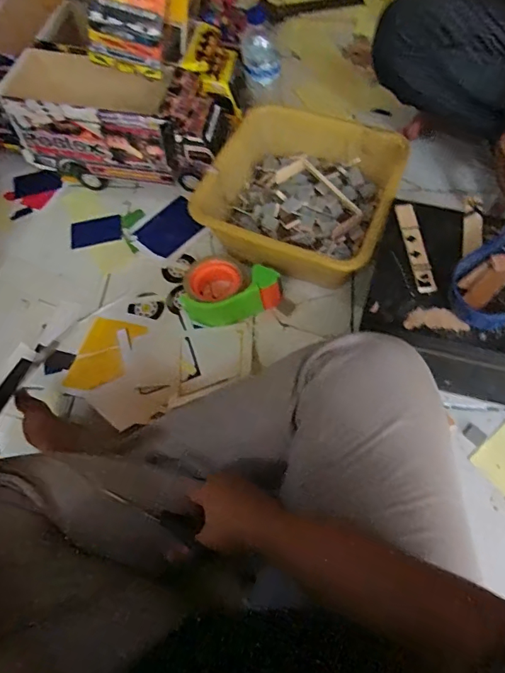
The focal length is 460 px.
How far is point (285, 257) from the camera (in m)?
0.669
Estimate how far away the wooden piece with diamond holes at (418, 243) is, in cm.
59.1
